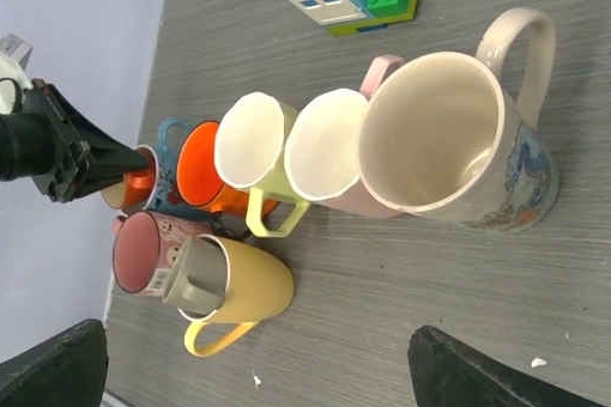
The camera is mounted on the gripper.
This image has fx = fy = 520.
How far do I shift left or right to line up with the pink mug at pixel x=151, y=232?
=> Estimate: 0.110 meters left.
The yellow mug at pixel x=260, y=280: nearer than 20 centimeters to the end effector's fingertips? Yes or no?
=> no
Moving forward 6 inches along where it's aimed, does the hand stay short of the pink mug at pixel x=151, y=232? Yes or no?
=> yes
